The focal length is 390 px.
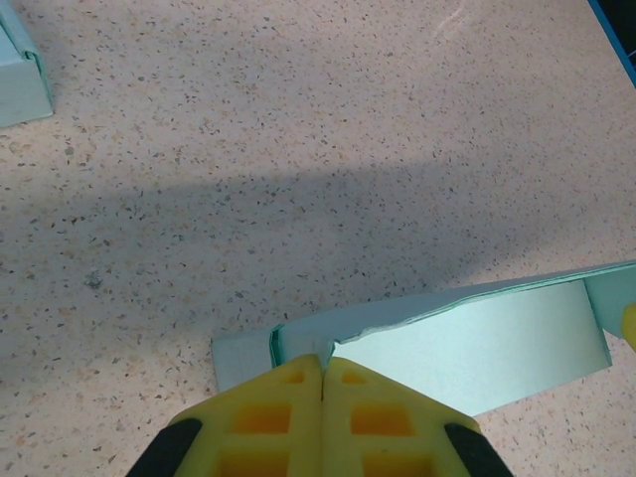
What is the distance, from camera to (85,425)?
17.1 centimetres

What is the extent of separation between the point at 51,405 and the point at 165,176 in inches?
4.89

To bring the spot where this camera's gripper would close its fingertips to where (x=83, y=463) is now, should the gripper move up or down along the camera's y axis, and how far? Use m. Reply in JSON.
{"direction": "down", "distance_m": 0.064}

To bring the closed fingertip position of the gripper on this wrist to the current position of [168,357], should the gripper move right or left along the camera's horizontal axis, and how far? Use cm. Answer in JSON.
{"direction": "left", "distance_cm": 7.6}

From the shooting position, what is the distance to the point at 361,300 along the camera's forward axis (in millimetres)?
245

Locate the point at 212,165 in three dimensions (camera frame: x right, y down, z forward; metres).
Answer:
(-0.064, -0.044, 0.233)

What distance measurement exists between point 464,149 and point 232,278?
0.752ft

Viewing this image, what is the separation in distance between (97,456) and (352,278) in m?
0.159

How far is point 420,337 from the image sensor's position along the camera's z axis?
13.7 centimetres

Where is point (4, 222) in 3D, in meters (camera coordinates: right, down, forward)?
(-0.149, -0.008, 0.182)

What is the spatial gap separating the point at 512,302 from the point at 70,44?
268 mm

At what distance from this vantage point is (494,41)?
15.84 inches

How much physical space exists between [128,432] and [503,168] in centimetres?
33.8

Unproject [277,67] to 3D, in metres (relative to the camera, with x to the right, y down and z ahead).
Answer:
(-0.029, -0.122, 0.276)

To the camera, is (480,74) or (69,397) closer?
(69,397)

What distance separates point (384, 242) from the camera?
0.266 m

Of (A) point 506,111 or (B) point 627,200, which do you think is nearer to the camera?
(A) point 506,111

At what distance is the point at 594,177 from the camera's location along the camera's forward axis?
1.306 feet

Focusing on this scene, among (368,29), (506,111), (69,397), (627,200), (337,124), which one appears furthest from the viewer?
(627,200)

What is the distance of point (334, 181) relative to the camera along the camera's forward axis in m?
0.265

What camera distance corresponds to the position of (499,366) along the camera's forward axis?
14.5 centimetres

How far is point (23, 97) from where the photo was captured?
184 millimetres

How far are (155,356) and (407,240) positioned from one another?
0.579 ft

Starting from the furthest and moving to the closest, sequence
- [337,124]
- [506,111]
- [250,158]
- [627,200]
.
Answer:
[627,200] → [506,111] → [337,124] → [250,158]

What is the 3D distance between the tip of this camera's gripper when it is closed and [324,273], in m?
0.148

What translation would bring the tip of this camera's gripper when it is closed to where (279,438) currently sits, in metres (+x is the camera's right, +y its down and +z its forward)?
(-0.007, -0.004, -0.035)

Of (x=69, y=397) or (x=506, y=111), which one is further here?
(x=506, y=111)
